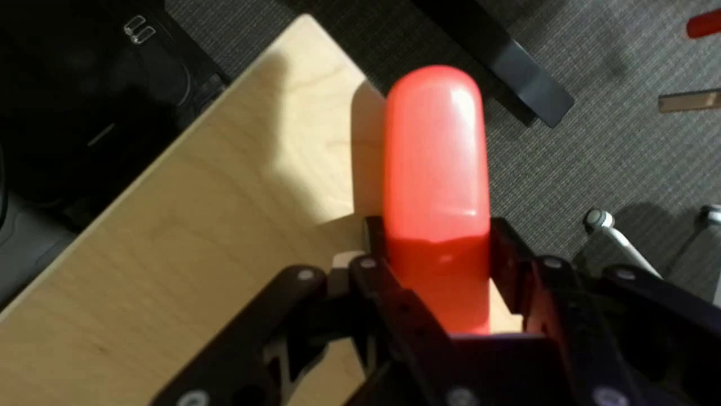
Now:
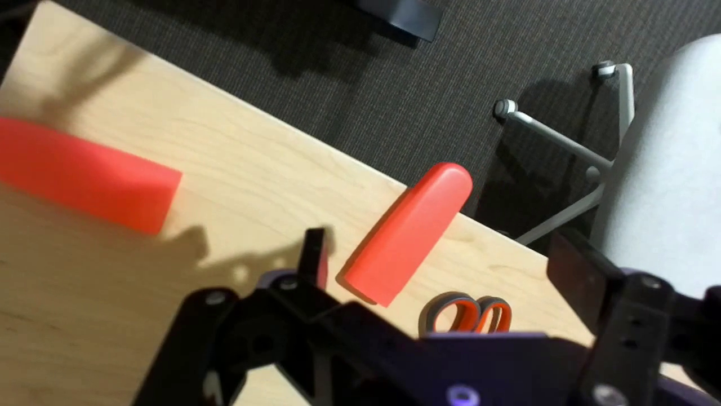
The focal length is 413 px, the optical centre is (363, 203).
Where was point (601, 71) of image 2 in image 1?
[712, 215]
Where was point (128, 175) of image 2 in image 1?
hidden
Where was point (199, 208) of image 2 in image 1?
hidden
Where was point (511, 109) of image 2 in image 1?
[607, 223]
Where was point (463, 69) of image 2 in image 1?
[570, 164]
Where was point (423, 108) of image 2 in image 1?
[515, 189]
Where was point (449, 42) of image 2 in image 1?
[565, 132]
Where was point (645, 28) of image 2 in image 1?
out of view
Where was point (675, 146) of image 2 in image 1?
out of view
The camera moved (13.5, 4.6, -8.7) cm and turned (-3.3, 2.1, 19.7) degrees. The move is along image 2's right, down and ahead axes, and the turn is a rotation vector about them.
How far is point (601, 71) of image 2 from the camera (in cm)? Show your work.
In image 1: (712, 215)
Lens distortion: small
Without the rotation = (712, 215) rotated by (3.3, -2.1, -19.7) degrees = (670, 78)
Shift in x = 670 − 601 = 69 px
Pixels from centre = 670 − 363 = 307 px
Depth = (focal length × move right − pixels from centre × move ahead) ÷ shift = (413 × 13.5 − 307 × (-8.7)) ÷ 69 = (5575.5 − (-2670.9)) ÷ 69 = 8246.4 ÷ 69 = 119.5 cm
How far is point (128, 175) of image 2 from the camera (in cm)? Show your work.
In image 1: hidden, so can't triangulate
Depth ≈ 24.4 cm
